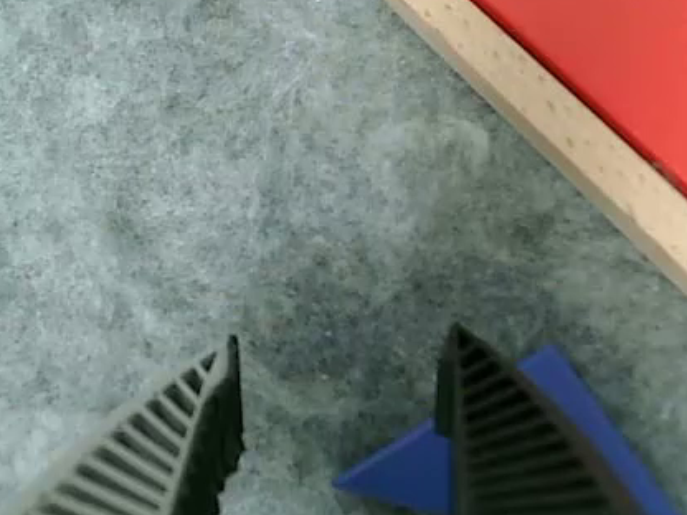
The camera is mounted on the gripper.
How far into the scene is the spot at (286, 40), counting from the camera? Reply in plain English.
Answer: I'd say 15.7 centimeters.
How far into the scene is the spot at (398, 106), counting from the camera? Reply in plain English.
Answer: I'd say 15.1 centimeters.
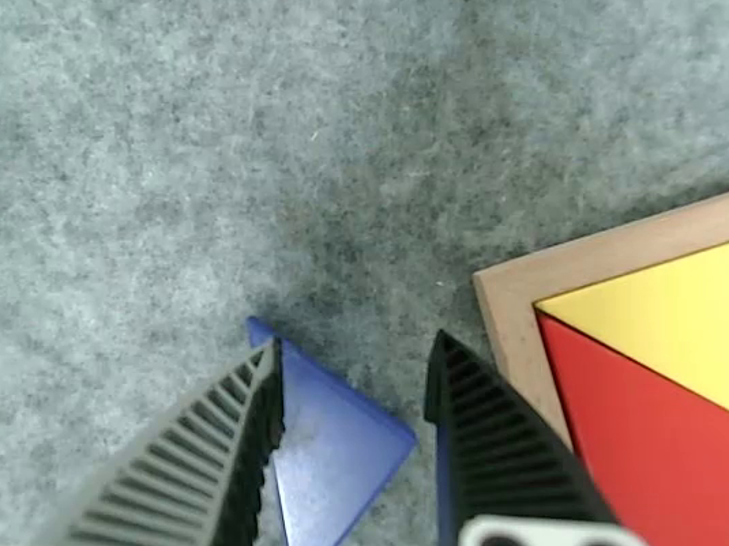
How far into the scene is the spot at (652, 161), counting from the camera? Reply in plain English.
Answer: I'd say 14.4 centimeters.
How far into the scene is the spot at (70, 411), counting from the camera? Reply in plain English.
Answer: I'd say 15.1 centimeters.
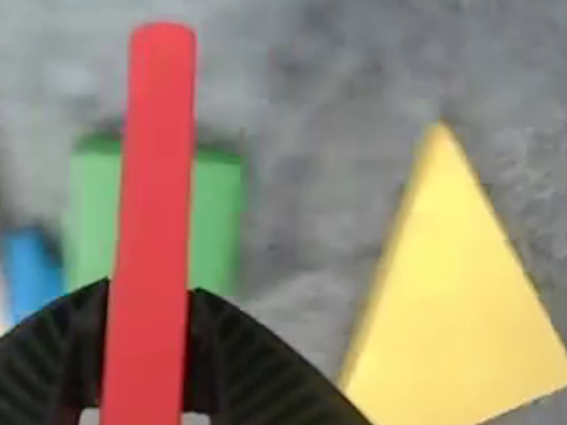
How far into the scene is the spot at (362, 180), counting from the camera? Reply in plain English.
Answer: I'd say 18.4 centimeters.
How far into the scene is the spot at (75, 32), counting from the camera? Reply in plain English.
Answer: I'd say 16.4 centimeters.
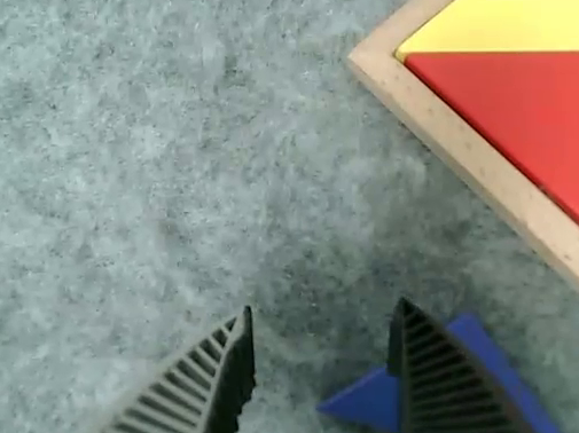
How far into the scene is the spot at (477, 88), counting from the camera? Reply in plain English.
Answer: I'd say 13.7 centimeters.
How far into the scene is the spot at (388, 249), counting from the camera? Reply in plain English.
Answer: I'd say 14.5 centimeters.
